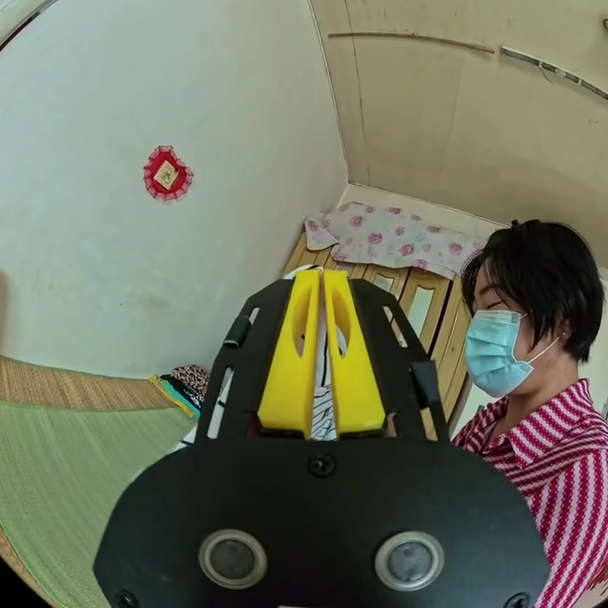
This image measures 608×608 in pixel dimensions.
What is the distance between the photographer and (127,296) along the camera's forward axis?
40.79 inches

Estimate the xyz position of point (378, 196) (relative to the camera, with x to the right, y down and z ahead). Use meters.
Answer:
(0.891, -1.281, 2.688)

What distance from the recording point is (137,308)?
1.11 metres

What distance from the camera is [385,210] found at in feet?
6.75

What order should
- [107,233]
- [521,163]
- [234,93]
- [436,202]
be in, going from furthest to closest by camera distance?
[436,202], [521,163], [234,93], [107,233]

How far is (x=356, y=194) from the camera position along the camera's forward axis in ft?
9.06

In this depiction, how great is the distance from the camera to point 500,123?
1.14 metres

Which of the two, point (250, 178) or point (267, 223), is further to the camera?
point (267, 223)

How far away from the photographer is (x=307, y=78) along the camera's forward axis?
4.552 ft

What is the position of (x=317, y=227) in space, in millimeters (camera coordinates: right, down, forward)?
(119, -698, 2177)

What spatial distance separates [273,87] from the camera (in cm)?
120.2

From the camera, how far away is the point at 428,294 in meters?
1.80

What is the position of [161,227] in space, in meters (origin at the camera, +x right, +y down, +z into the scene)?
(-0.706, -0.359, 1.068)

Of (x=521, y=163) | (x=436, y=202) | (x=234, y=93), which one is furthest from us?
(x=436, y=202)

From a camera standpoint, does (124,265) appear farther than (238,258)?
No

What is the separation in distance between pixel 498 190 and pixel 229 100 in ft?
7.89

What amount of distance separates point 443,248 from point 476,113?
1.12 m

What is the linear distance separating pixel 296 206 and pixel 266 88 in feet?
3.33

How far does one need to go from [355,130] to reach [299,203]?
96.1 centimetres

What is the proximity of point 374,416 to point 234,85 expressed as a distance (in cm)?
157.8

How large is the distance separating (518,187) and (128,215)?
9.528ft

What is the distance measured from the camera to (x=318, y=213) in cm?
244.8

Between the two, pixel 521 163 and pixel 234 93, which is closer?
pixel 234 93
